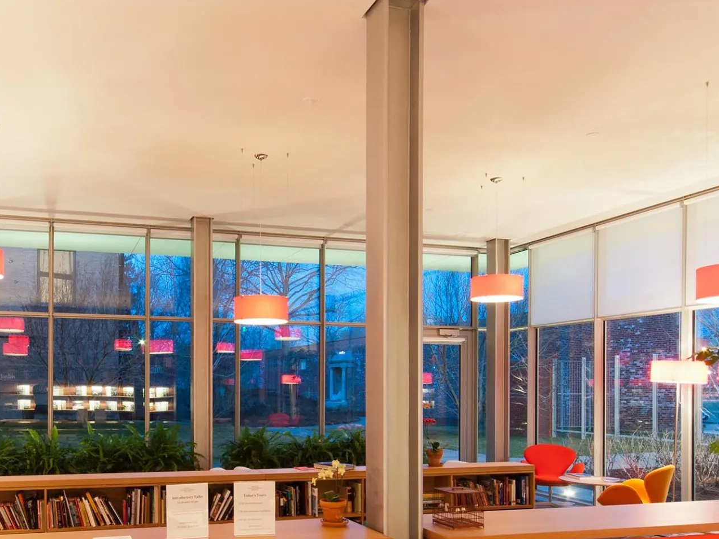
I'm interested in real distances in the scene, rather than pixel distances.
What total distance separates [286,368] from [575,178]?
4.31 meters

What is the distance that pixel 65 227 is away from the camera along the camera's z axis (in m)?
8.44

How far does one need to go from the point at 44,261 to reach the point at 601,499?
6796 mm

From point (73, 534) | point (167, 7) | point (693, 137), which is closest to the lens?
point (73, 534)

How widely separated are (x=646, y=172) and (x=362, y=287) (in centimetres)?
407

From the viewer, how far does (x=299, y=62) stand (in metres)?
4.77

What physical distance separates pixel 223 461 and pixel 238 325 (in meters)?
1.83

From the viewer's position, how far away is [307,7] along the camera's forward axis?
407 centimetres

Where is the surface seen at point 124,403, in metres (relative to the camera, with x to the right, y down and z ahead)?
(-3.07, 1.75, 8.50)

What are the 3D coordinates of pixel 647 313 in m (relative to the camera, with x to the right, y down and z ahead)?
(3.26, 0.57, 8.82)

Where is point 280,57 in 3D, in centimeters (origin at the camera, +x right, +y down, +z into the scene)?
(-55, -136, 466)

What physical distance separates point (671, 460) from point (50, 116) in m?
7.51

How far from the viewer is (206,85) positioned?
502cm

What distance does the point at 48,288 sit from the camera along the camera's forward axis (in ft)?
27.1

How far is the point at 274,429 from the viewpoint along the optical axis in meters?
9.27

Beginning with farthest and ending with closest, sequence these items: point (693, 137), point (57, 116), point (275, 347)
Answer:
1. point (275, 347)
2. point (693, 137)
3. point (57, 116)

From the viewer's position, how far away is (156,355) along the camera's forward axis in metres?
8.74

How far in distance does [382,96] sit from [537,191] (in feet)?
15.4

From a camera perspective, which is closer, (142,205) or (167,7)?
(167,7)

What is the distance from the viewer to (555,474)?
27.8 ft

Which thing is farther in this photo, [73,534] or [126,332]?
[126,332]

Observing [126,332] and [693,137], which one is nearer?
[693,137]

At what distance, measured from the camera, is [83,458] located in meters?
6.59
